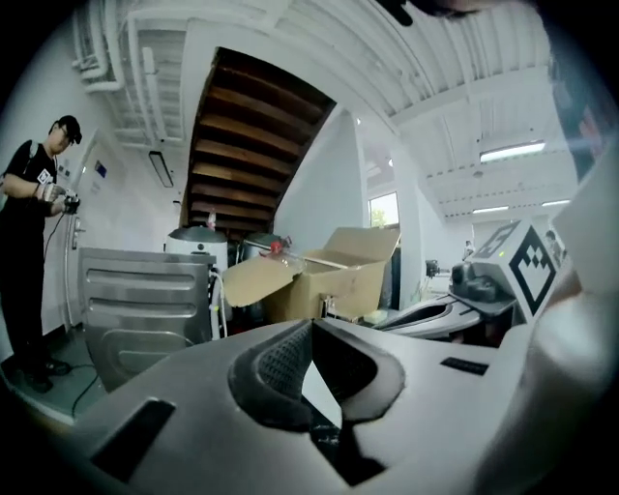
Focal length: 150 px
Query: distance from camera to pixel x=257, y=171? In feet, please. Round it. Digits only.
Result: 6
Query: distance from camera to pixel x=405, y=201? In feet, please. Round it. Digits only.
Result: 5
Query: distance from camera to pixel x=207, y=127? In feet, please. Round it. Digits only.
Result: 3
Query: distance from camera to pixel x=280, y=291? In feet, please. Round it. Digits only.
Result: 2
Query: distance from camera to pixel x=368, y=139? In feet, please. Round it. Digits only.
Result: 6
Query: distance from camera to pixel x=261, y=192? In feet, please. Round it. Digits only.
Result: 7
Query: What's the 3D distance pixel x=207, y=127 to pixel x=368, y=139? In feet, please. Round it. Digits only.
Result: 7
